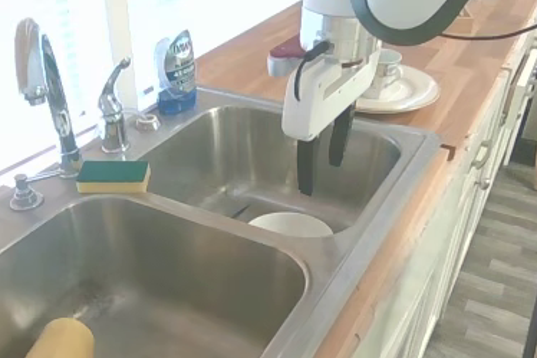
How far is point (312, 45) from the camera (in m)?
0.64
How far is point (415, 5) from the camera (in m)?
0.48
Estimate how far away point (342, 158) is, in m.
0.78
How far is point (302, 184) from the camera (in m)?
0.73
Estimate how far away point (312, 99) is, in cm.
60.7
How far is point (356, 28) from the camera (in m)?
0.61
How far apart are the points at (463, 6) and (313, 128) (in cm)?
19.9
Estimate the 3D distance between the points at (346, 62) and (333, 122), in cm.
12.7
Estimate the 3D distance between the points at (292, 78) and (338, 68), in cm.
6.2
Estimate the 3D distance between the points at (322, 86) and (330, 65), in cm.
2.8
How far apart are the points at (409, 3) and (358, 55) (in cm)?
14.7
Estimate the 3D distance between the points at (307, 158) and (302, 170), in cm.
2.2
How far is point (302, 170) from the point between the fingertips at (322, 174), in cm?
6.1
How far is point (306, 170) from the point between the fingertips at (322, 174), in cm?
6.2
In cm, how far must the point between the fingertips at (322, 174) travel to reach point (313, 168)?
6.7
